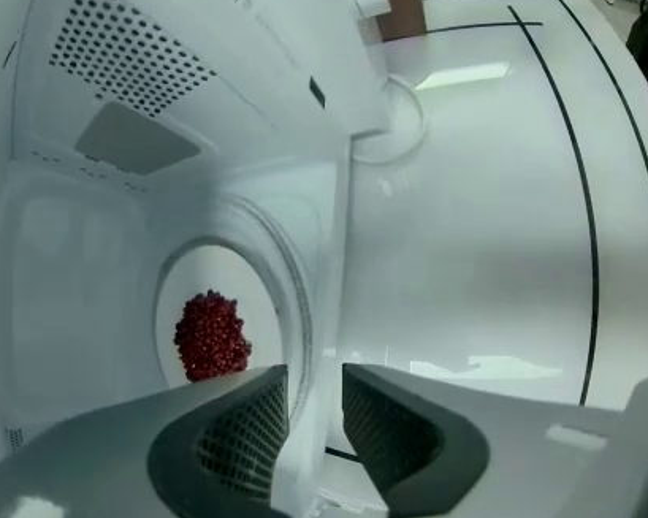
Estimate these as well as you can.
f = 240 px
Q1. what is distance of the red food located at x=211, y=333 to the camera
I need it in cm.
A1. 18.0 centimeters.

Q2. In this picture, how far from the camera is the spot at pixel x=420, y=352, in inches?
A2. 6.6 inches.

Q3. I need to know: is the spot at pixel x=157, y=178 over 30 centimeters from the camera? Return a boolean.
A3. False

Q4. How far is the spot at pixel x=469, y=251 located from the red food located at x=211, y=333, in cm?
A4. 21.1 centimeters.

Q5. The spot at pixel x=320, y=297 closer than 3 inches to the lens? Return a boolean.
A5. False

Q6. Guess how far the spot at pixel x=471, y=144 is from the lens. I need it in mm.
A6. 168 millimeters.

